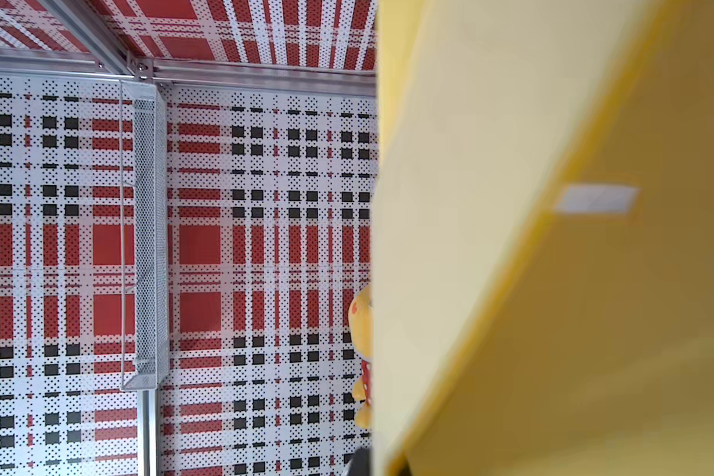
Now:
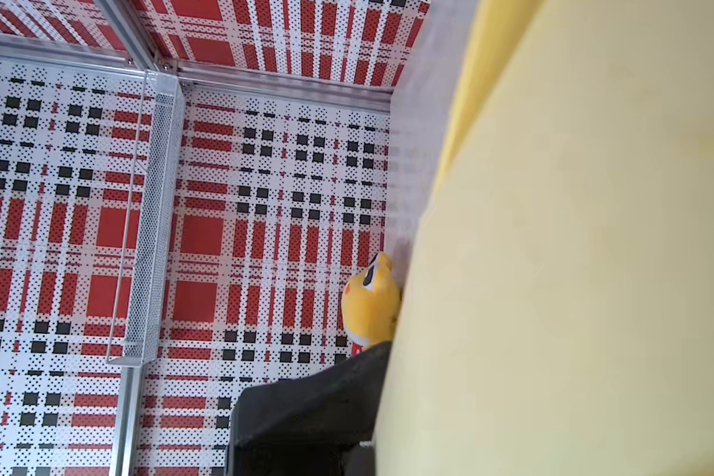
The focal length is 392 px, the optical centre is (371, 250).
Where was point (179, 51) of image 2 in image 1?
[152, 50]
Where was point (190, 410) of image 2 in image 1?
[207, 415]
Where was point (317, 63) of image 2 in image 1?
[303, 52]
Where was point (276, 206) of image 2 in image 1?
[273, 208]
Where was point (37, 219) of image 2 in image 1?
[28, 243]
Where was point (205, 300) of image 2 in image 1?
[210, 309]
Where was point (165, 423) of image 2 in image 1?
[185, 429]
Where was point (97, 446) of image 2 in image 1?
[123, 456]
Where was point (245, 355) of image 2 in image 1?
[255, 359]
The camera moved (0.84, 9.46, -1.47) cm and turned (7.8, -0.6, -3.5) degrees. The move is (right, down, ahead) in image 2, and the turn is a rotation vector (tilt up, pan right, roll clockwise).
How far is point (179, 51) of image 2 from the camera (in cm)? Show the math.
Same point in image 1: (152, 50)
Lens distortion: small, but non-square pixels can throw off triangulation
Depth by eye ≈ 70.2 cm
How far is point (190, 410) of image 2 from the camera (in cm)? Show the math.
Same point in image 1: (207, 415)
Lens distortion: small, but non-square pixels can throw off triangulation
Depth by eye ≈ 68.8 cm
